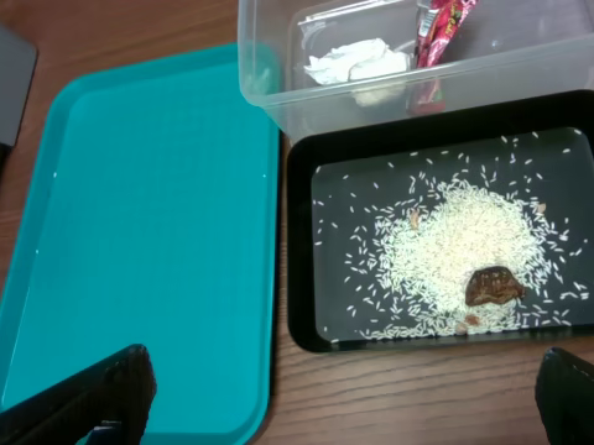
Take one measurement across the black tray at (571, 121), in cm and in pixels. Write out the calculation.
Actual size ≈ 18.6 cm
Edge pixels: (470, 110), (486, 339)
Apparent size = √((486 − 470)² + (339 − 110)²) = 230 px
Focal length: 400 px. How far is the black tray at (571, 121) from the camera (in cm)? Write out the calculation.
Distance = focal length × actual size ÷ apparent size = 400 × 18.6 ÷ 230 = 32.3 cm
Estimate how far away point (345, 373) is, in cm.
32.8
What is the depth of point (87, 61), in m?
0.528
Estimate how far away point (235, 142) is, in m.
0.425
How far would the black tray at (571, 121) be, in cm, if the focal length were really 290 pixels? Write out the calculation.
Distance = focal length × actual size ÷ apparent size = 290 × 18.6 ÷ 230 = 23.5 cm
